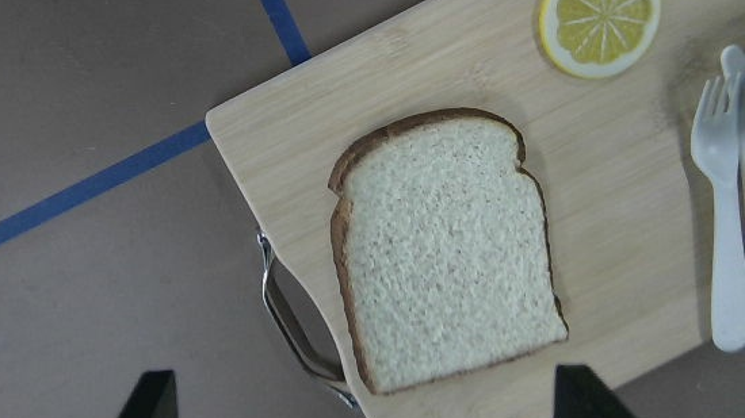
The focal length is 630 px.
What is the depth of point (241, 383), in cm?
33.8
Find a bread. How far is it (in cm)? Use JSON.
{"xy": [439, 222], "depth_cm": 30.9}
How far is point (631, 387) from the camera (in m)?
0.369
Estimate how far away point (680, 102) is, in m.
0.311
